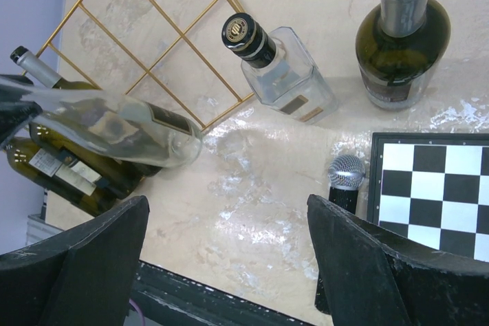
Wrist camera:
- Checking alignment with the chessboard near (442, 181): does the arm go left or right?
- Right.
- Tell the distance of the fingers tips to the bottle near (404, 30). No need to be exact.
- About 195mm.
- Camera view: the microphone near (347, 166) left or right of the gripper?
- Right.
